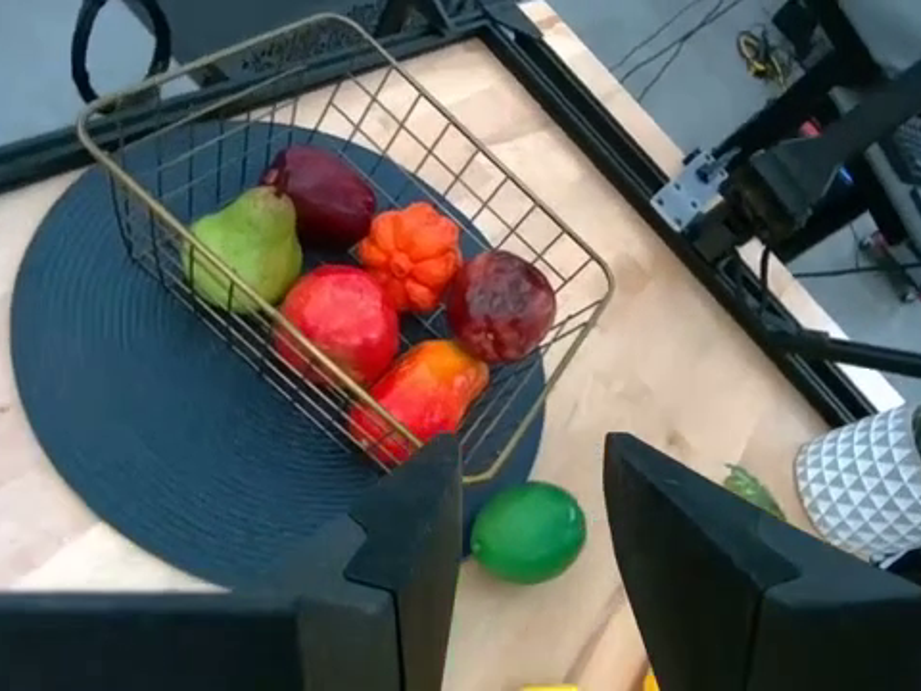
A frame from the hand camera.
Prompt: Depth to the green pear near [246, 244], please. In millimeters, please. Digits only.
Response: 382

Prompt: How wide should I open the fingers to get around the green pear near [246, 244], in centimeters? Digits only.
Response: 7.5

